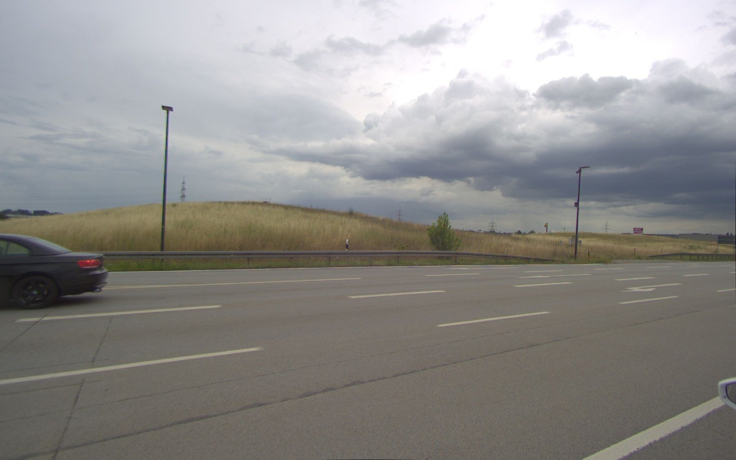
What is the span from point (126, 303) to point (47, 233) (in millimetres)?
19127

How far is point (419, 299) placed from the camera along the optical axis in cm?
867

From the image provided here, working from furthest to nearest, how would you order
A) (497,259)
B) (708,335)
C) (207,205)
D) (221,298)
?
(207,205) > (497,259) > (221,298) > (708,335)

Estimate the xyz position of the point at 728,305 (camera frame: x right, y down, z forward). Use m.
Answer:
(8.53, 1.66, 9.00)

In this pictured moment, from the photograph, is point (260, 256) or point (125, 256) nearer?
point (125, 256)

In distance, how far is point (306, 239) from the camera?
78.3 ft

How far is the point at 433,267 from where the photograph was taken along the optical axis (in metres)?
17.8

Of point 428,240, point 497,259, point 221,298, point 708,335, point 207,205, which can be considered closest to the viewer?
point 708,335

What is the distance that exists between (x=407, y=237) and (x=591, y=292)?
1902 cm

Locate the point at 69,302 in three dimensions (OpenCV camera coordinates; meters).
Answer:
(-5.94, 1.32, 7.45)

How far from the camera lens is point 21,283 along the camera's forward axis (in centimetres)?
699

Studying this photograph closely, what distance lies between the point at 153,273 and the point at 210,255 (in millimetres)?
3772

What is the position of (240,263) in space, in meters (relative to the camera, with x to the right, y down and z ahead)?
(-6.01, 1.34, 17.36)

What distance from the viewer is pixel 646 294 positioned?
10281mm

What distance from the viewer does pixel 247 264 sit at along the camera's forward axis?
57.1 feet

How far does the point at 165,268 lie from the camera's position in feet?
51.4

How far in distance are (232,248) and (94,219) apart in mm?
11960

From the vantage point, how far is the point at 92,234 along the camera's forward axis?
20736 millimetres

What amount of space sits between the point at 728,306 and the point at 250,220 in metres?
25.4

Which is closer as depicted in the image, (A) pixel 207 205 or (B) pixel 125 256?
(B) pixel 125 256

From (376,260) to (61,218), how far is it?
21911mm

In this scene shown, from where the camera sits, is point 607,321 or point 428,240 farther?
point 428,240

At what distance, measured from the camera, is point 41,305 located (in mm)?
7146
